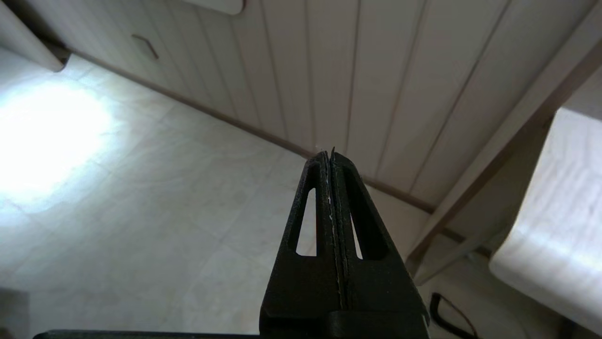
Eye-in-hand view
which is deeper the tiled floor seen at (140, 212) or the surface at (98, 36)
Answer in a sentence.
When the tiled floor seen at (140, 212) and the surface at (98, 36) are compared by camera distance, the farther is the surface at (98, 36).

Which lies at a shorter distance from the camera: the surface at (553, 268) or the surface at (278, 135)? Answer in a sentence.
Measured from the camera, the closer of the surface at (553, 268) and the surface at (278, 135) is the surface at (553, 268).

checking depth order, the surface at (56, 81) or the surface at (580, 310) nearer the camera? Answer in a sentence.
For the surface at (56, 81) versus the surface at (580, 310), closer to the camera is the surface at (580, 310).

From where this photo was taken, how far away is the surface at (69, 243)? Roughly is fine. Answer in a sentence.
The surface at (69, 243) lies at roughly 115 cm from the camera.

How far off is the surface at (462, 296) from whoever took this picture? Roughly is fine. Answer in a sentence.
By my estimate, the surface at (462, 296) is 95 cm from the camera.

